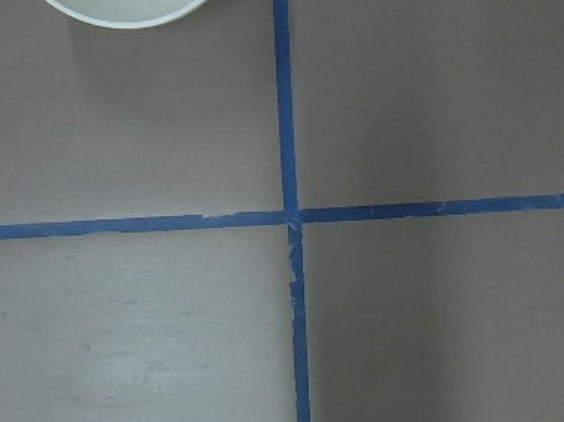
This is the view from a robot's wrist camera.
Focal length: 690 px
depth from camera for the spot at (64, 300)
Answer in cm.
48.5
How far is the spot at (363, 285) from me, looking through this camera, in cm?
48.8
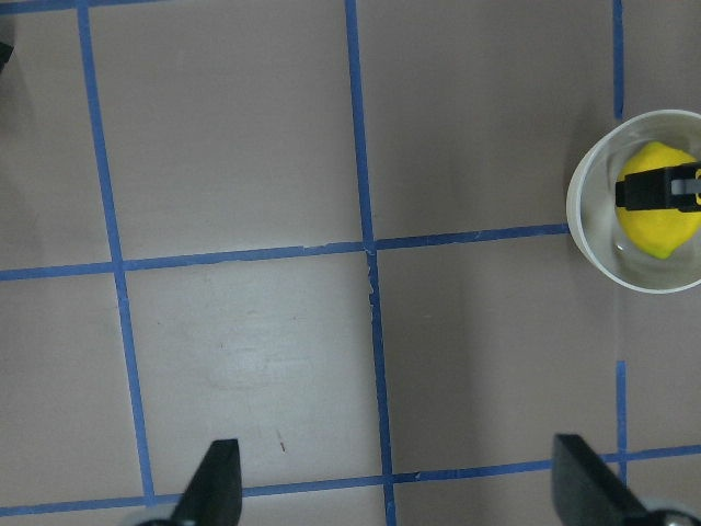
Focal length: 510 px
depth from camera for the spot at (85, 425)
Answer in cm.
49.9
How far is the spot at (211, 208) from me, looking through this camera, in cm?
47.5
